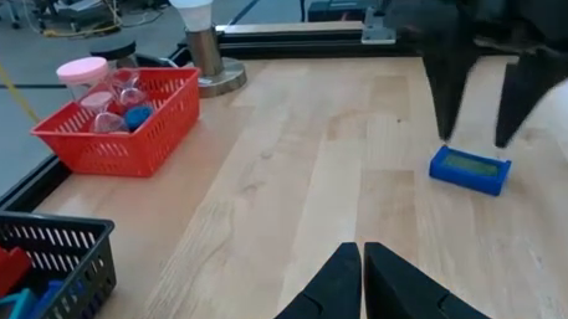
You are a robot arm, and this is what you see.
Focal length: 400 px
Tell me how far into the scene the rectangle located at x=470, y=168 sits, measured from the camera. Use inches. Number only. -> 13.5
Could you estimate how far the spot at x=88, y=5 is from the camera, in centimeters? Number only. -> 368.9
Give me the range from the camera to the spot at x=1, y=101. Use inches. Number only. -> 107.6
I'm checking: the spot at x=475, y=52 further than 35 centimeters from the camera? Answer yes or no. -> No.
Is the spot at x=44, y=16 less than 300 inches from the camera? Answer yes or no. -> Yes.
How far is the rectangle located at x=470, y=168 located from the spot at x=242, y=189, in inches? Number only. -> 8.1
